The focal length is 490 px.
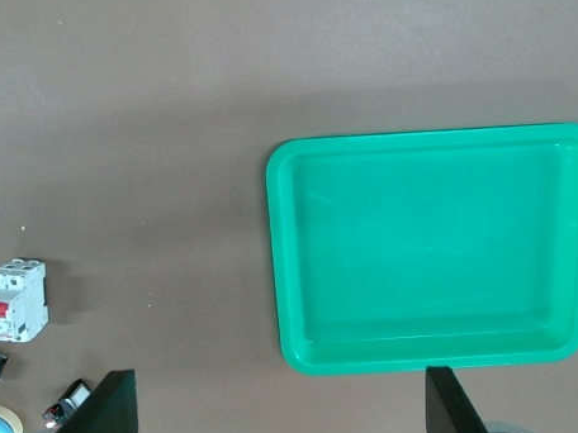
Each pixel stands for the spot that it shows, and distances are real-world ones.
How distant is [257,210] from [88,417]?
402 millimetres

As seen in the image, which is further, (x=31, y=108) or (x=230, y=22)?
(x=31, y=108)

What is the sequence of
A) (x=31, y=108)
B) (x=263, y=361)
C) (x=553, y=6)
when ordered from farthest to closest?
(x=263, y=361)
(x=31, y=108)
(x=553, y=6)

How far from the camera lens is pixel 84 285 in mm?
559

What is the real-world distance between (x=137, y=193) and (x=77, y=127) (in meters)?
0.089

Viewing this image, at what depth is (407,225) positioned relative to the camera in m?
0.518

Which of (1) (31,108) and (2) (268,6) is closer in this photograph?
(2) (268,6)

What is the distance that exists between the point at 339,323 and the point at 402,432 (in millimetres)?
166

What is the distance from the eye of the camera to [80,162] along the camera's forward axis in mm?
518

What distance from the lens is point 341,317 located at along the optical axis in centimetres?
55.2

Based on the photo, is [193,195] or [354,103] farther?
[193,195]

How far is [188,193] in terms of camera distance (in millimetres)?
521

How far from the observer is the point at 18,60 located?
0.491m

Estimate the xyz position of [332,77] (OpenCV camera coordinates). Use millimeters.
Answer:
(43, -137, 478)

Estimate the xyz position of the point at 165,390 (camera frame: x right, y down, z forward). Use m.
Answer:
(-0.145, 0.206, 0.593)

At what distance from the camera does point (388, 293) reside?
54.1 centimetres

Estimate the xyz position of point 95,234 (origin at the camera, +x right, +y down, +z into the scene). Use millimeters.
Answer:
(-208, 20, 540)

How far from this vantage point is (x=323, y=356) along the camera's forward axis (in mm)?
550

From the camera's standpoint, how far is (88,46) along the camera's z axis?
48.2 centimetres

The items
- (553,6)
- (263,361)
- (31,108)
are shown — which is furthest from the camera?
(263,361)

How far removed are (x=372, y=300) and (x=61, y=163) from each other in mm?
362

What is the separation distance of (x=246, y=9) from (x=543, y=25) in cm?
28.6

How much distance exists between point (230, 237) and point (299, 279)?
8.8cm
